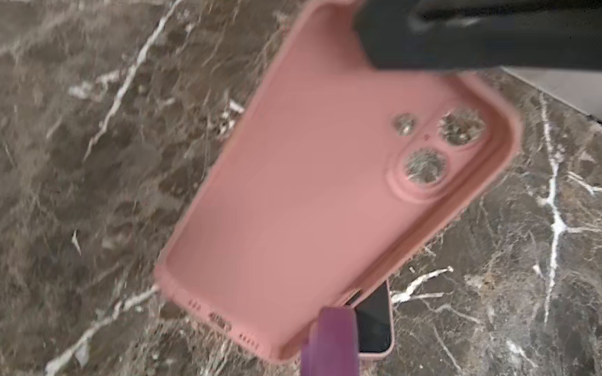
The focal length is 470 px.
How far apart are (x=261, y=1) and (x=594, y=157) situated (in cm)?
38.6

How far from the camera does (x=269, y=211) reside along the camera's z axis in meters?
0.177

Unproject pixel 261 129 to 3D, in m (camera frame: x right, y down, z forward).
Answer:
(-0.012, -0.018, 0.158)

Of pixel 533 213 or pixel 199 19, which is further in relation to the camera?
pixel 199 19

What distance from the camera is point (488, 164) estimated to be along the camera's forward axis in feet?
0.489

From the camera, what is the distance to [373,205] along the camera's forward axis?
0.168 metres

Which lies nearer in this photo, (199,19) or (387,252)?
(387,252)

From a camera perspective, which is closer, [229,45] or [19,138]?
[19,138]

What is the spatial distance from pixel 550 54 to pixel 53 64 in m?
0.426

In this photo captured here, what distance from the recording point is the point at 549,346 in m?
0.355

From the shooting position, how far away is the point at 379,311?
0.337m

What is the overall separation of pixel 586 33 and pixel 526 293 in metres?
0.325

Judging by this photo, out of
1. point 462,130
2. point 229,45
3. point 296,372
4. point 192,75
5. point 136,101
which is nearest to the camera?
point 462,130

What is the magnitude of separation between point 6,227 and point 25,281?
1.73 inches

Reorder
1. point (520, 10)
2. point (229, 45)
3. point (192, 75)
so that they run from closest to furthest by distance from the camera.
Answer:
point (520, 10) < point (192, 75) < point (229, 45)

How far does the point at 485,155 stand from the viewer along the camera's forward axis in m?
0.150

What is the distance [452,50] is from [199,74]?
364 mm

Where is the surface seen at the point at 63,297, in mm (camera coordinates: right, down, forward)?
(-157, 70, 320)

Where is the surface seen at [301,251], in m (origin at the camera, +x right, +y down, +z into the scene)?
(0.001, 0.024, 0.186)

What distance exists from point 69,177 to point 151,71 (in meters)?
0.123

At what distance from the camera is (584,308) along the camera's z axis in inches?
14.91

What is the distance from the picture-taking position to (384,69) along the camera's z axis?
5.02 inches

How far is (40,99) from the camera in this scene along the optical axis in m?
0.406
